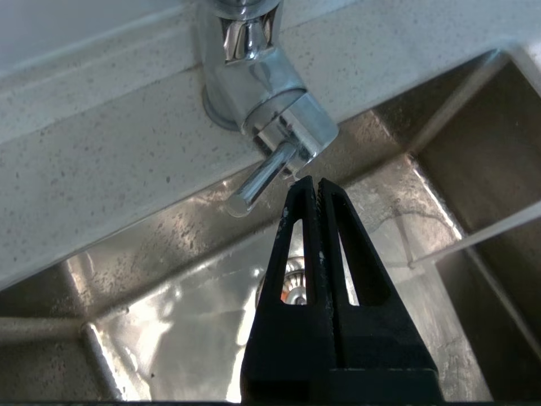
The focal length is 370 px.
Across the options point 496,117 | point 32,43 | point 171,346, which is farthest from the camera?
point 171,346

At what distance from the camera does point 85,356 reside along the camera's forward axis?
432 millimetres

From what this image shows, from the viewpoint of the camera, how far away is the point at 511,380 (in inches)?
17.31

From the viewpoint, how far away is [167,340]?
449mm

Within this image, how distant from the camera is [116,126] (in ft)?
0.94

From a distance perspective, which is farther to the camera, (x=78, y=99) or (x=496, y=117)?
(x=496, y=117)

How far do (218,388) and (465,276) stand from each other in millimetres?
348

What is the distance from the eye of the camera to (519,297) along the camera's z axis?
437 mm

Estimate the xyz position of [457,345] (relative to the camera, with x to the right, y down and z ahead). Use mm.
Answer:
(236, 181, 450)

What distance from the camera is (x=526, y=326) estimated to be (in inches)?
17.51

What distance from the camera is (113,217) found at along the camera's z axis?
0.871 ft

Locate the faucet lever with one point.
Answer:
(260,180)

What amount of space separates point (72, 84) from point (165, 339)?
312mm

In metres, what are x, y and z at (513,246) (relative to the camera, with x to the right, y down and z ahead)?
(0.287, 0.052, 0.420)

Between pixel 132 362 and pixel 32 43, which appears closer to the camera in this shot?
pixel 32 43

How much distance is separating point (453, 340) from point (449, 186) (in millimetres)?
197

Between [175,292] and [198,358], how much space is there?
0.279 feet

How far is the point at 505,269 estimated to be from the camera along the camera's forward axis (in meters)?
0.44
